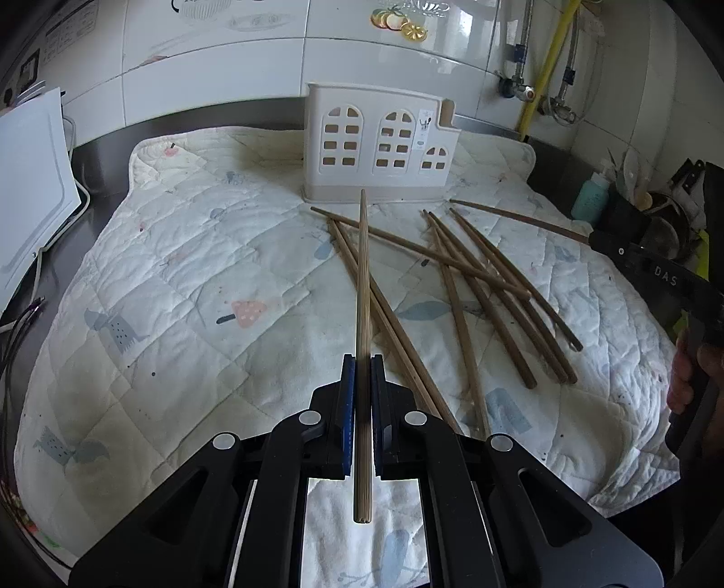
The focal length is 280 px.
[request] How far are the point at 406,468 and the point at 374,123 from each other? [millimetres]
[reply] approx 304 mm
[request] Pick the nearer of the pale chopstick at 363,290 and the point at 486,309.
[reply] Pretty sure it's the pale chopstick at 363,290.
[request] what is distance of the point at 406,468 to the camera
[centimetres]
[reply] Approximately 6 cm.
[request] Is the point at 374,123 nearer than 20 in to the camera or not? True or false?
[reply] true
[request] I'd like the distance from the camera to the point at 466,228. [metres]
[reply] Around 0.31 m.
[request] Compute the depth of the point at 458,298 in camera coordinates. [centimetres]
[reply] 22 cm or so.
